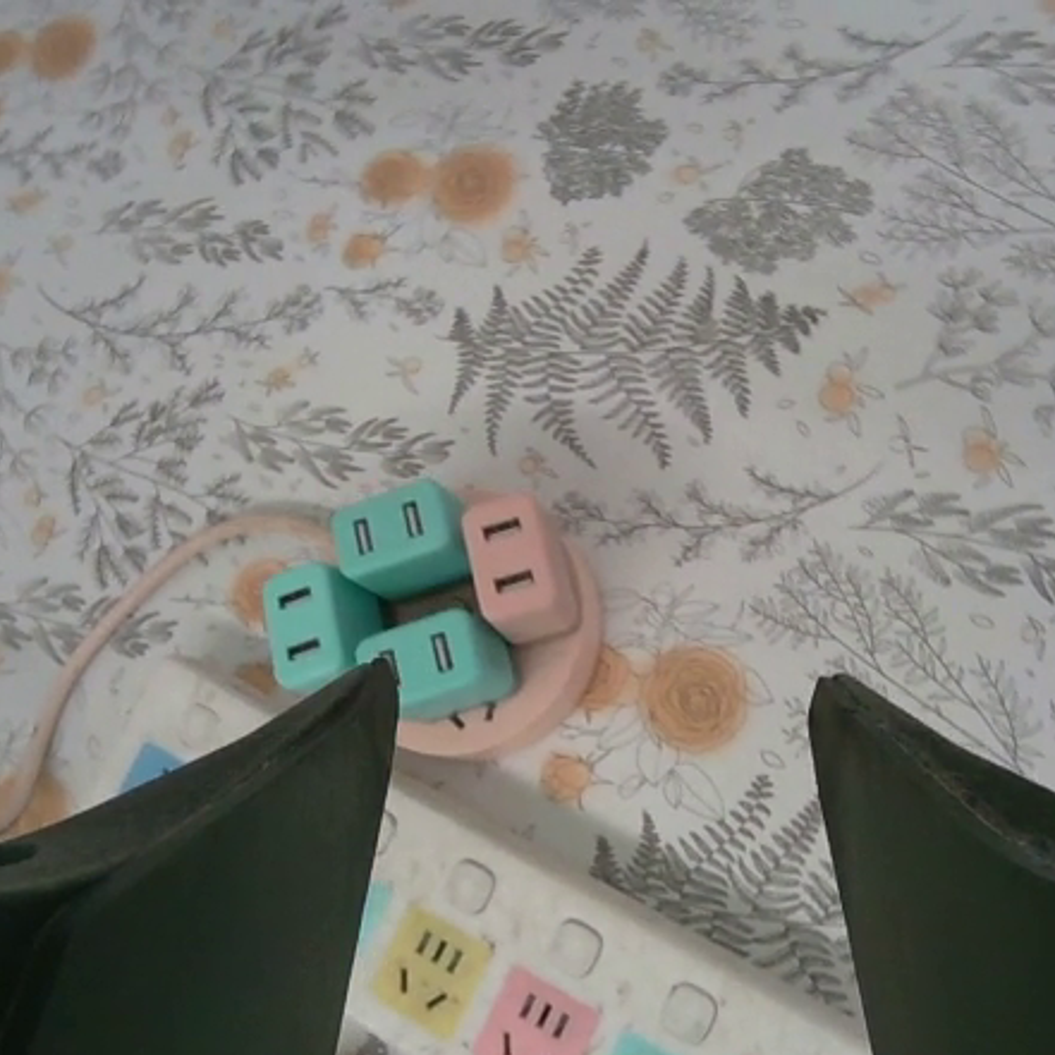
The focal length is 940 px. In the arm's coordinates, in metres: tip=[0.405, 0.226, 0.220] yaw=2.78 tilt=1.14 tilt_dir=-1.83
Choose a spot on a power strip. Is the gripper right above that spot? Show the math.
Power strip: at (589, 1017)
Spot straight below the gripper: (733, 764)
Offset right in the image ~ -0.046 m
Offset up in the image ~ -0.082 m
Image right, in the arm's axes = (cos(yaw), sin(yaw)) = (cos(2.78), sin(2.78)) = (-0.935, 0.354)
Image up, in the arm's axes = (-sin(yaw), cos(yaw)) = (-0.354, -0.935)
Move = offset right * image right + offset up * image up = -0.046 * (-0.935, 0.354) + (-0.082) * (-0.354, -0.935) = (0.072, 0.060) m
Goal = tip + move = (0.405, 0.226) + (0.072, 0.060) = (0.477, 0.286) m
Distance to move = sqrt(0.072**2 + 0.060**2) = 0.094 m
Lined up (within 0.02 m)? 0.094 >= 0.02, so no
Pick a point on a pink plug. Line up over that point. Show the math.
Pink plug: at (520, 568)
Spot straight below the gripper: (733, 764)
Offset right in the image ~ -0.057 m
Offset up in the image ~ 0.058 m
Image right, in the arm's axes = (cos(yaw), sin(yaw)) = (cos(2.78), sin(2.78)) = (-0.935, 0.354)
Image up, in the arm's axes = (-sin(yaw), cos(yaw)) = (-0.354, -0.935)
Move = offset right * image right + offset up * image up = -0.057 * (-0.935, 0.354) + 0.058 * (-0.354, -0.935) = (0.033, -0.074) m
Goal = tip + move = (0.405, 0.226) + (0.033, -0.074) = (0.438, 0.152) m
Distance to move = sqrt(0.033**2 + (-0.074)**2) = 0.081 m
Already lined up (within 0.02 m)? 0.081 >= 0.02, so no
